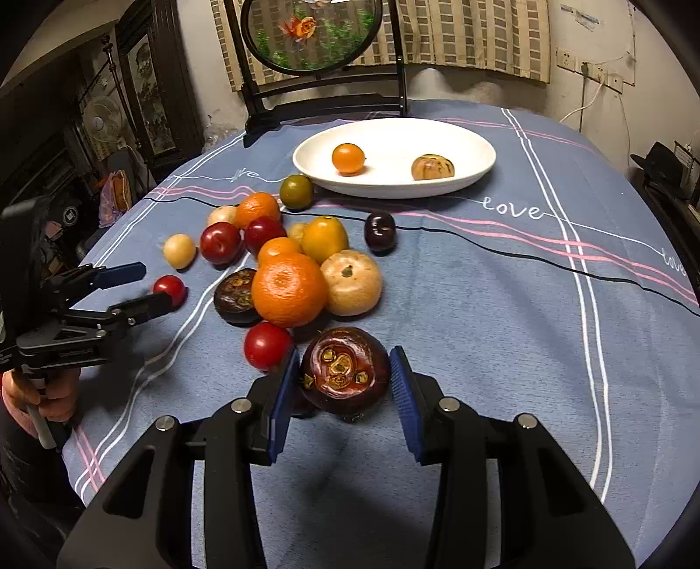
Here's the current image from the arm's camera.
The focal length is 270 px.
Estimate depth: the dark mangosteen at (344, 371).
10.8 cm
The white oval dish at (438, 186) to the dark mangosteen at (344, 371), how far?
18.8 cm
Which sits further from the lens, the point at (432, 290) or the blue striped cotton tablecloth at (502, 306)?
the point at (432, 290)
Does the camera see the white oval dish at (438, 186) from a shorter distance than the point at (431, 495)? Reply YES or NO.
NO
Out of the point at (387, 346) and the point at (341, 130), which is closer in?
the point at (387, 346)
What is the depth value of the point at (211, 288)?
22.1 cm
